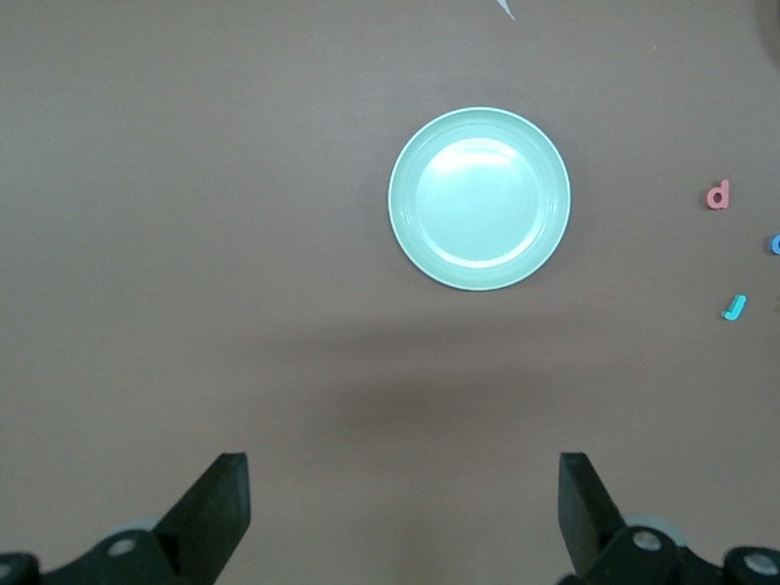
width (the green plate) - 196 millimeters.
